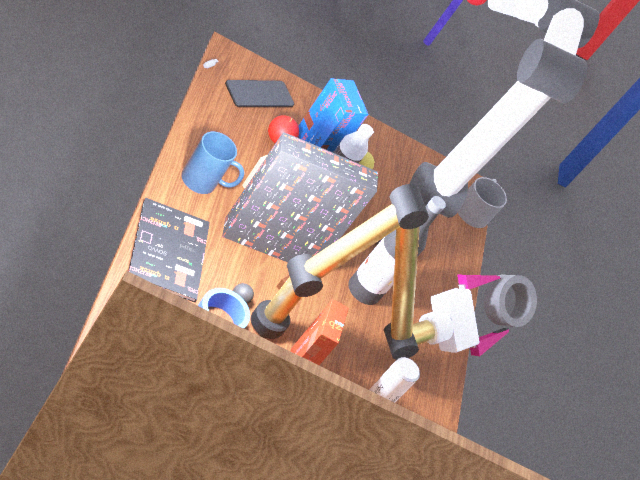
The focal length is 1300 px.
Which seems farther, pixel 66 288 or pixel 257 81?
pixel 66 288

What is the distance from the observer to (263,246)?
2.606 meters

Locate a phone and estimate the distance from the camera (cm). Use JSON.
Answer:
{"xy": [259, 93], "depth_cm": 290.2}

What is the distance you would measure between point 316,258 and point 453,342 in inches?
15.46

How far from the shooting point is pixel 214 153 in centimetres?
265.3

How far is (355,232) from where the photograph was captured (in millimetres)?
2328

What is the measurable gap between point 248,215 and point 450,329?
459 mm

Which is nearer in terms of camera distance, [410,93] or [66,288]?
[66,288]

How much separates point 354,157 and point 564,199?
1.716 metres

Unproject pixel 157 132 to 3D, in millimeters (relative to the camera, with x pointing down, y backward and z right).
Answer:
(-299, -3605, -452)

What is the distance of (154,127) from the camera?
11.849 ft

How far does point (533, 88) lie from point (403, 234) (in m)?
0.369

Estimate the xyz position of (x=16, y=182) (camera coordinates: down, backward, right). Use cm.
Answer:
(-14.5, -326.4, -76.4)

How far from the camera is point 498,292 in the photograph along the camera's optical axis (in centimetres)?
266.2

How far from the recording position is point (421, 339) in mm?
2545

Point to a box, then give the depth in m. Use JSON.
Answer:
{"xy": [299, 200], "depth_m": 2.502}

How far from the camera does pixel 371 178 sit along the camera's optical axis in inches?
97.77

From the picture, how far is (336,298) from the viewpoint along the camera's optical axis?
2.640 meters

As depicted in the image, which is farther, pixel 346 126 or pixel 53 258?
pixel 53 258
